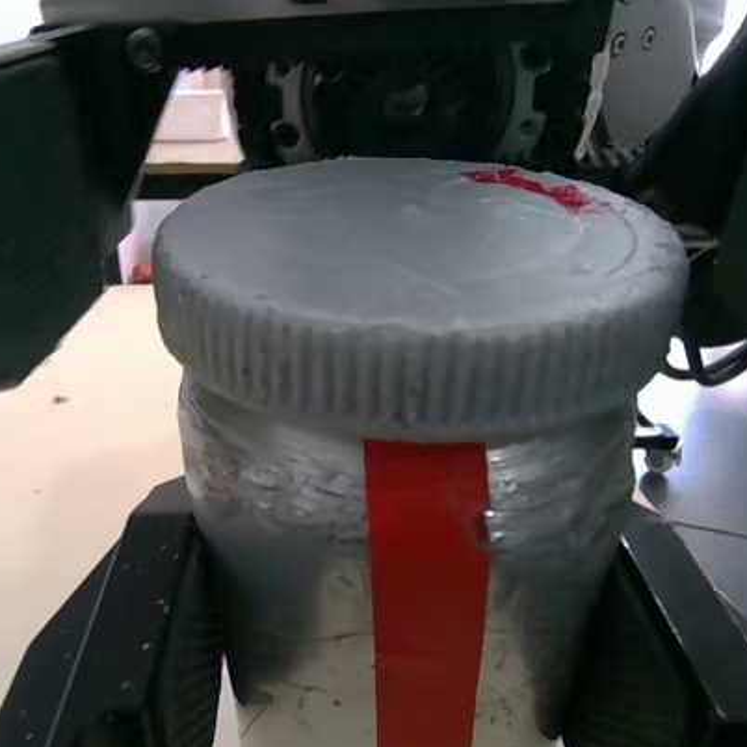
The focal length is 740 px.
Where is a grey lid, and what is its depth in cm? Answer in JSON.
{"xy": [432, 301], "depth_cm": 5.6}
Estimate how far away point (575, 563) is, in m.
0.064
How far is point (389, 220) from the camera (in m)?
0.069
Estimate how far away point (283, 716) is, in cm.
7.4
